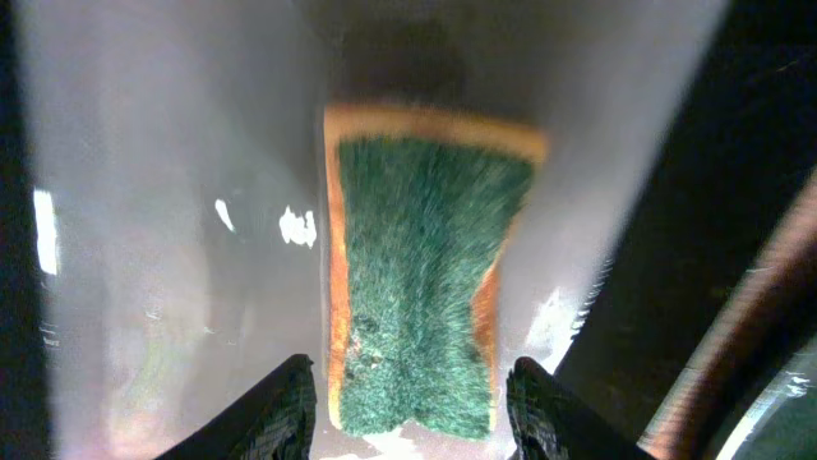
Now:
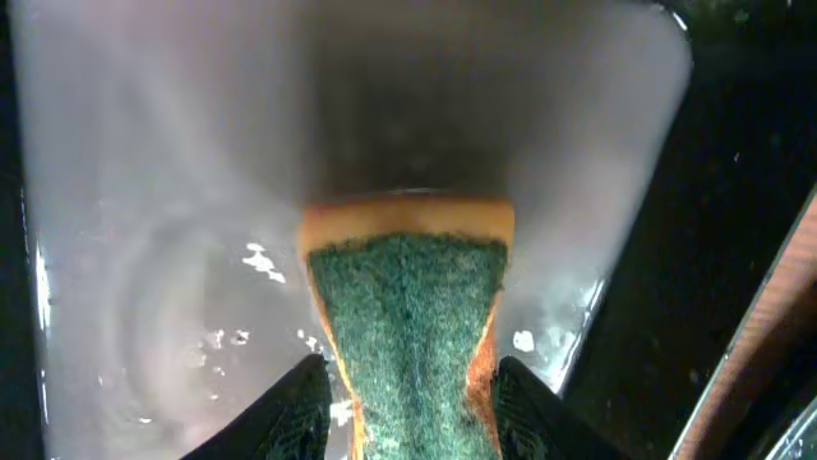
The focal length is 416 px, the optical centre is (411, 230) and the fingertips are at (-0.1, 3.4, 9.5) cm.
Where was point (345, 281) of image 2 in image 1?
[373, 177]
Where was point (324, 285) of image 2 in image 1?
[351, 178]
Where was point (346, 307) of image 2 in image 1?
[368, 206]
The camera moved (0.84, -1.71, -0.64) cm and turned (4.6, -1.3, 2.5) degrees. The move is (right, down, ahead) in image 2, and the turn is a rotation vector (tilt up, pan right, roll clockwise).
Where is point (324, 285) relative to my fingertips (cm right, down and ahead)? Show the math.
Same point in image 1: (351, 178)
Lens distortion: small
Without the rotation = (351, 178) rotated by (-4.6, 1.3, -2.5) degrees = (360, 214)
Shift in y = 214 - 285 = -71 px
Pixels from centre = 214 - 230 = -16 px
Depth = (focal length * move down - pixels from centre * move ahead) / shift = (416 * (-1.71) - (-16) * (-0.64)) / (-71) = (-711.36 - 10.24) / (-71) = -721.6 / (-71) = 10.2 cm
Right of the camera = (x - centre x) * depth / focal length = (324 - 411) * 10.2 / 416 = -2.1 cm
Down from the camera = (y - centre y) * depth / focal length = (285 - 230) * 10.2 / 416 = 1.3 cm
From the fingertips = (right, down, depth) - fingertips = (-2.1, 1.3, 10.2) - (-0.1, 3.4, 9.5) = (-2.0, -2.1, 0.7) cm
Between the fingers? maybe
